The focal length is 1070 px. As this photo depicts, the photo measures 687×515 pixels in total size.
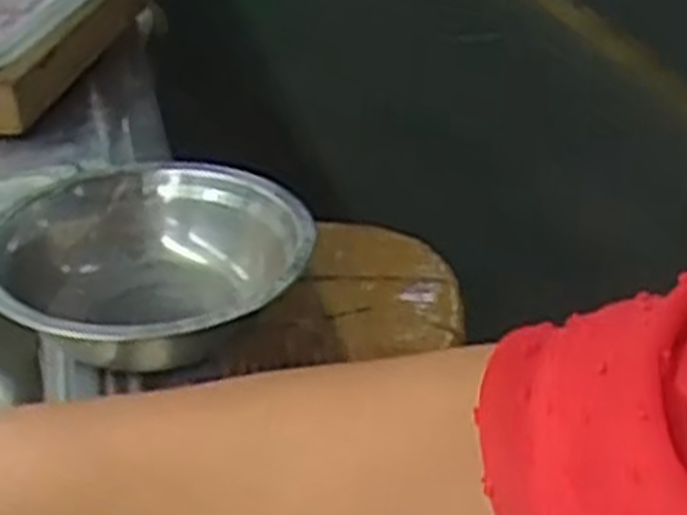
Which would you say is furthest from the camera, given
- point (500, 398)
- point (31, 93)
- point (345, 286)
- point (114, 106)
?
point (345, 286)

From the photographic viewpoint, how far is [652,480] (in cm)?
24.4

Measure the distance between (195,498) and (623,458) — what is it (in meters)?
0.15

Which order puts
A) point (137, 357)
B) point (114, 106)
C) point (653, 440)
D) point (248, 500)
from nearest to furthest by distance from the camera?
point (653, 440)
point (248, 500)
point (137, 357)
point (114, 106)

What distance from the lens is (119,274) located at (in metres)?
0.60

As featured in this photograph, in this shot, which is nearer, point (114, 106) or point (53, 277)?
point (53, 277)

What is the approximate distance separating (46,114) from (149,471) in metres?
0.49

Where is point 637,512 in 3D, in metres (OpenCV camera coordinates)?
(0.068, 0.059, 0.248)

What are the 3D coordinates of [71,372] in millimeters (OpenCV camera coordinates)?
(-134, 57, 522)

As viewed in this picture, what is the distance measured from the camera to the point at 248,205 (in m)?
0.59

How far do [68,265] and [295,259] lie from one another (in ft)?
0.41

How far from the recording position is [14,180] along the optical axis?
728 mm

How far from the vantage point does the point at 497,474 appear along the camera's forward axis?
11.37 inches

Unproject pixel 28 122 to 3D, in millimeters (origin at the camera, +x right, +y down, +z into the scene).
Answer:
(-229, -98, 773)

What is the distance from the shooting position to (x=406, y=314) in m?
0.98

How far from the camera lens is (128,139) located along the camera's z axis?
78.9 centimetres

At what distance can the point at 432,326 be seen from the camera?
1.00 metres

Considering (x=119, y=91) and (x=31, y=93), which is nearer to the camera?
(x=31, y=93)

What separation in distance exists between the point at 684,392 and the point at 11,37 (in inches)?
29.34

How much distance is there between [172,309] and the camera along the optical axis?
0.59 m

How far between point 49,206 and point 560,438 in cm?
37.5

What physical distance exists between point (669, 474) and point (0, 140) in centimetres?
63.8

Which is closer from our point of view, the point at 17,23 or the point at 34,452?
the point at 34,452
